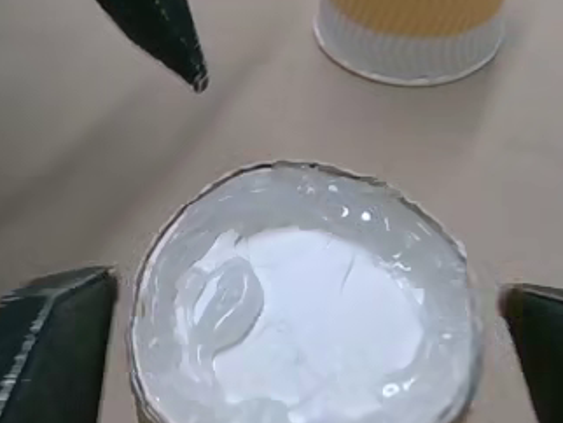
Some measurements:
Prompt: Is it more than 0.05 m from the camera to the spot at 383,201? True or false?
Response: true

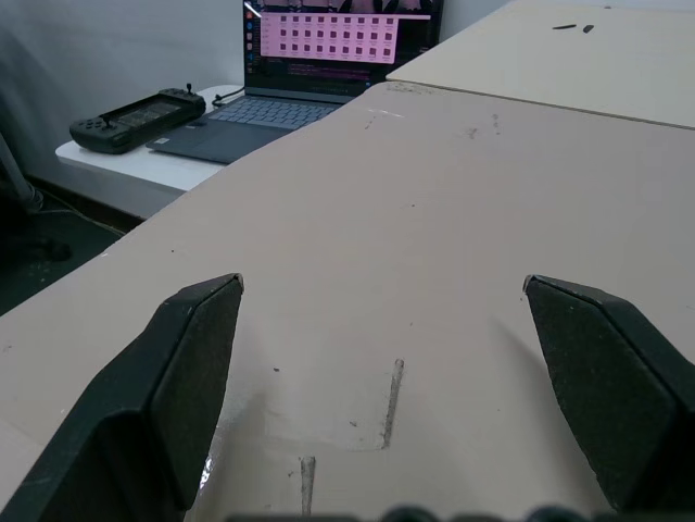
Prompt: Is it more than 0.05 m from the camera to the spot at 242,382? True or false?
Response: true

